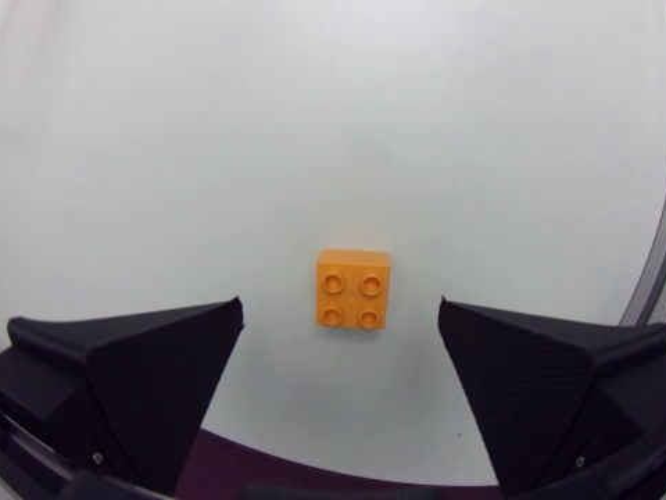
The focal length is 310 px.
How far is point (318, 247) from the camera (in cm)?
15.1
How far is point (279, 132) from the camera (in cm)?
14.1
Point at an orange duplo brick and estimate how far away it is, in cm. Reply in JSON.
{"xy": [350, 270], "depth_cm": 13.1}
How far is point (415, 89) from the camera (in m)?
0.131
